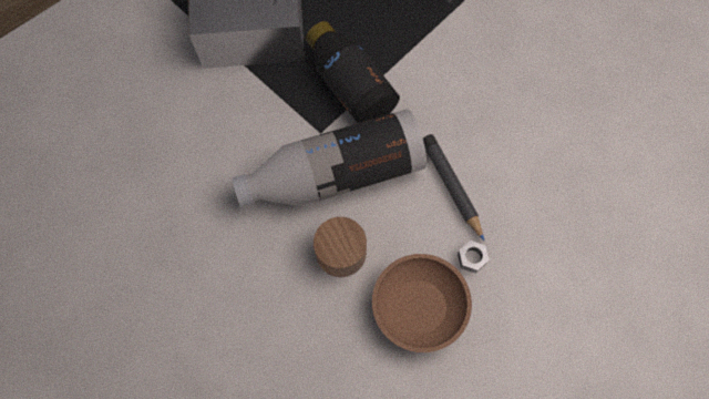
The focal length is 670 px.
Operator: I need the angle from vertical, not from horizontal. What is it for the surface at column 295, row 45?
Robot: Around 0 deg.
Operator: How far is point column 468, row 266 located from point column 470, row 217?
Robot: Around 2 inches.
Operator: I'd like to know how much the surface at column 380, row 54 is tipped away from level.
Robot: Around 0 deg.
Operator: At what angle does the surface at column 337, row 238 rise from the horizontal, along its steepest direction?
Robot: Around 0 deg.
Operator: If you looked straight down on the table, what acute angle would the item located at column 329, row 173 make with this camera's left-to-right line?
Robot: Around 18 deg.
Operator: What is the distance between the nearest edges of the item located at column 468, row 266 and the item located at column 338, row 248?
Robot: Around 3 inches.
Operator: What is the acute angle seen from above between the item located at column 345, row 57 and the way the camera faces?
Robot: Around 32 deg.
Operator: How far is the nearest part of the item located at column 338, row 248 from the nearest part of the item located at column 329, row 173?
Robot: Around 1 inch.
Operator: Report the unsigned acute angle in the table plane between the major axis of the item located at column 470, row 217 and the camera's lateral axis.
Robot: Around 65 deg.
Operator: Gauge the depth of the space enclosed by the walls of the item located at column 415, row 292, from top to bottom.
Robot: Around 1 inch.
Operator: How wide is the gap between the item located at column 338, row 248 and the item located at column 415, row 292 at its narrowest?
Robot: Around 1 inch.
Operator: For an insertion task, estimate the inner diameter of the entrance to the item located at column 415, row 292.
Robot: Around 3 inches.
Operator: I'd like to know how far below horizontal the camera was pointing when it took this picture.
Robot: Around 70 deg.
